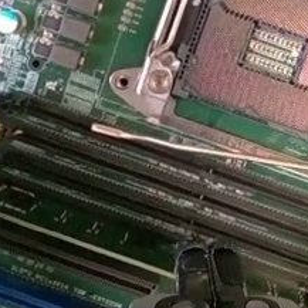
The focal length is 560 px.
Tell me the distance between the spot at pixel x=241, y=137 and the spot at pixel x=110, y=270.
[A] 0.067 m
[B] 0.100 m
[A] 0.067 m
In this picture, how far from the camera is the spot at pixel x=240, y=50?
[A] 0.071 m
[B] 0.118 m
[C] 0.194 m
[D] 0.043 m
[C] 0.194 m
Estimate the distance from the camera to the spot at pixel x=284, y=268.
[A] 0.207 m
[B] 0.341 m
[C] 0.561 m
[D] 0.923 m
[A] 0.207 m
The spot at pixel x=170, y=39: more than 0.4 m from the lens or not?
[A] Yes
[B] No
[B] No
